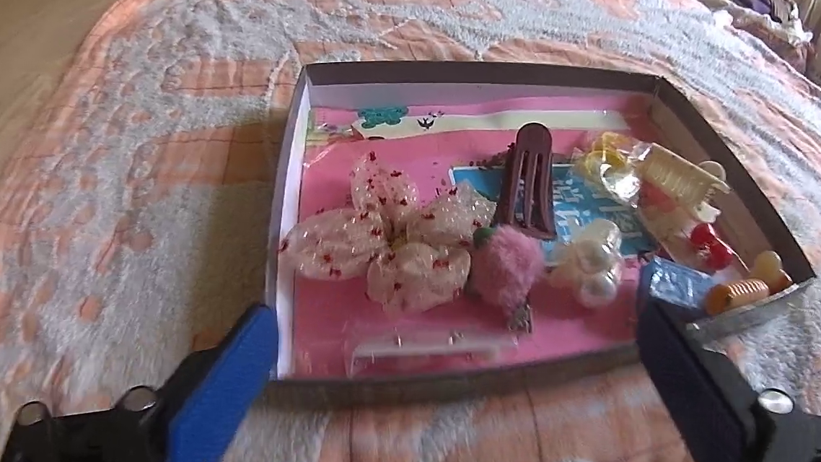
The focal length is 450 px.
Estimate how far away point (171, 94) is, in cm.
31.8
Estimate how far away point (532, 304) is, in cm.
21.7
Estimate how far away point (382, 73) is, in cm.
31.2
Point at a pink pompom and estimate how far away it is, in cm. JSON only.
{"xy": [510, 262], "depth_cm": 19.7}
